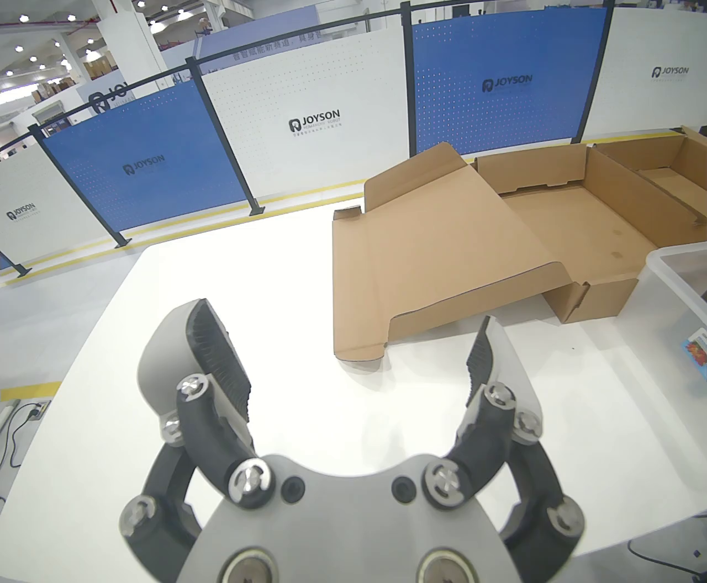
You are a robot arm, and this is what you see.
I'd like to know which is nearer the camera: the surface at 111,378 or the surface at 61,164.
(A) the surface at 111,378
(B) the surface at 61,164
A
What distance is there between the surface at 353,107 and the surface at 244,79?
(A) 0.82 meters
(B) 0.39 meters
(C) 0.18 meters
A
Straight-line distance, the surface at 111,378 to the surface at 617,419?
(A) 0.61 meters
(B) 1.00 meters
A
